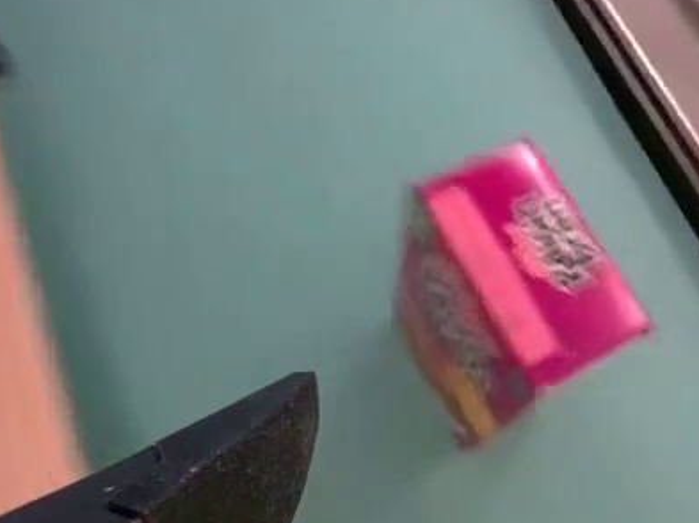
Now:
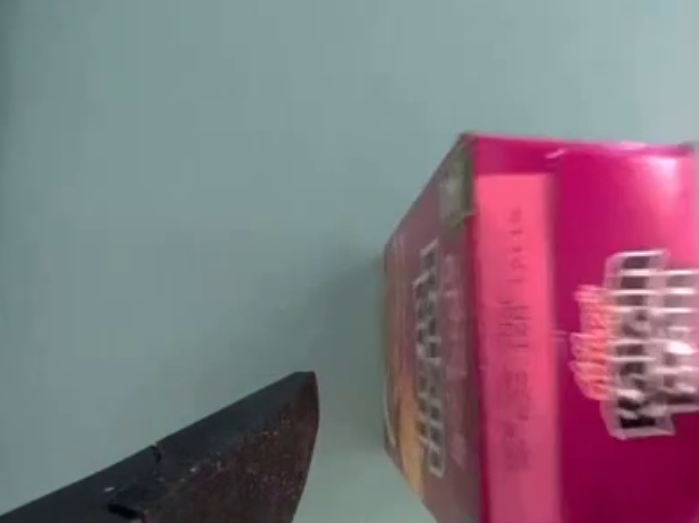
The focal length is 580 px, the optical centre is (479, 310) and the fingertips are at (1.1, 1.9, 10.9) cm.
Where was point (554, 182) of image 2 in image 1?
[468, 189]
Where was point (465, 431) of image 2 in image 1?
[487, 334]
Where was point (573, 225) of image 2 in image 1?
[488, 200]
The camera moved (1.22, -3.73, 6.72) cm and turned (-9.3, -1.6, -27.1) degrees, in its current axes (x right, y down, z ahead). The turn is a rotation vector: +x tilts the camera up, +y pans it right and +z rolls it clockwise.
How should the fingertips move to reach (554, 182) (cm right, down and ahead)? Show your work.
In image 1: (468, 189)
Lens distortion: small
Corrected for the turn = (468, 189) rotated by (9.3, 1.6, 27.1) degrees = (565, 102)
Parallax in y = 102 − 182 = -80 px
Pixels from centre = 102 − 310 = -208 px
Depth = (focal length × move down − pixels from centre × move ahead) / parallax = (580 × (-3.73) − (-208) × 6.72) / (-80) = (-2163.4 − (-1397.76)) / (-80) = -765.64 / (-80) = 9.6 cm
Right of the camera = (x − centre x) × depth / focal length = (554 − 479) × 9.6 / 580 = 1.2 cm
Down from the camera = (y − centre y) × depth / focal length = (182 − 310) × 9.6 / 580 = -2.1 cm
Offset = (right, down, depth) − fingertips = (1.2, -2.1, 9.6) − (1.1, 1.9, 10.9) = (0.1, -4.0, -1.3) cm
If I closed now, would that point be between the fingertips? no
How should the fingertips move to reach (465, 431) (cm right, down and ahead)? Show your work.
In image 1: (487, 334)
Lens distortion: small
Corrected for the turn = (487, 334) rotated by (9.3, 1.6, 27.1) degrees = (513, 248)
Parallax in y = 248 − 431 = -183 px
Pixels from centre = 248 − 310 = -62 px
Depth = (focal length × move down − pixels from centre × move ahead) / parallax = (580 × (-3.73) − (-62) × 6.72) / (-183) = (-2163.4 − (-416.64)) / (-183) = -1746.76 / (-183) = 9.5 cm
Right of the camera = (x − centre x) × depth / focal length = (465 − 479) × 9.5 / 580 = -0.2 cm
Down from the camera = (y − centre y) × depth / focal length = (431 − 310) × 9.5 / 580 = 2.0 cm
Offset = (right, down, depth) − fingertips = (-0.2, 2.0, 9.5) − (1.1, 1.9, 10.9) = (-1.3, 0.1, -1.4) cm
If I closed now, would that point be between the fingertips? yes
